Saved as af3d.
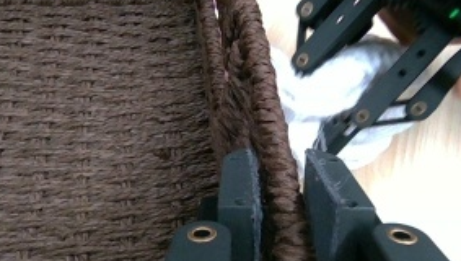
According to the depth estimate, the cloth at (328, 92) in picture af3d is 0.15 m from the camera.
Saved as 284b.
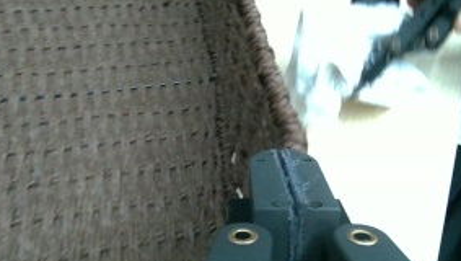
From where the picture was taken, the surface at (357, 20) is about 0.23 m away.
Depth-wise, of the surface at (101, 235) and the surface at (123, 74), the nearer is the surface at (101, 235).
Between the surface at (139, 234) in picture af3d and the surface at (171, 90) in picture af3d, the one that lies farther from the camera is the surface at (171, 90) in picture af3d.
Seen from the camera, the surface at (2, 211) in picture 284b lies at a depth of 0.22 m.
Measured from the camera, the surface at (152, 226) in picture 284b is 0.23 m away.
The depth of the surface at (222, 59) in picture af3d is 0.20 m.
